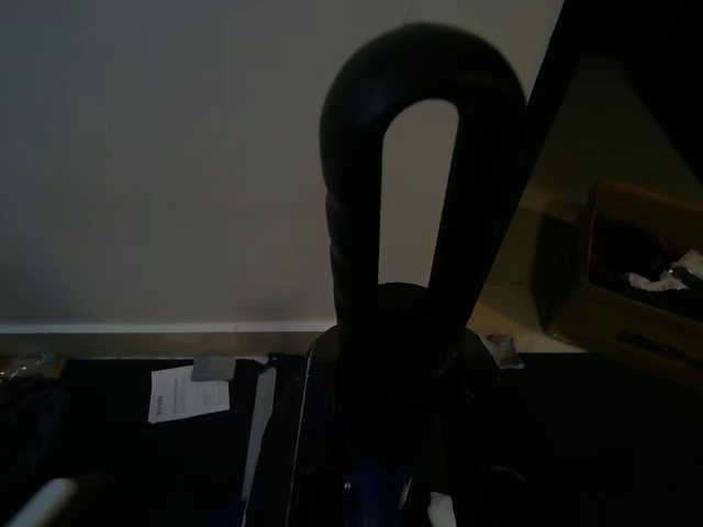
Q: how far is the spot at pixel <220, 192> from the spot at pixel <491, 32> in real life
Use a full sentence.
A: From the spot at pixel <491, 32> to the spot at pixel <220, 192> it is 34.2 centimetres.
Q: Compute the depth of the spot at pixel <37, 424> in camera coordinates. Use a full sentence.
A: The z-distance from the camera to the spot at pixel <37, 424> is 74.4 centimetres.
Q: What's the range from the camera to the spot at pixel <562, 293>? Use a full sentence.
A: The distance from the camera to the spot at pixel <562, 293> is 85.7 centimetres.
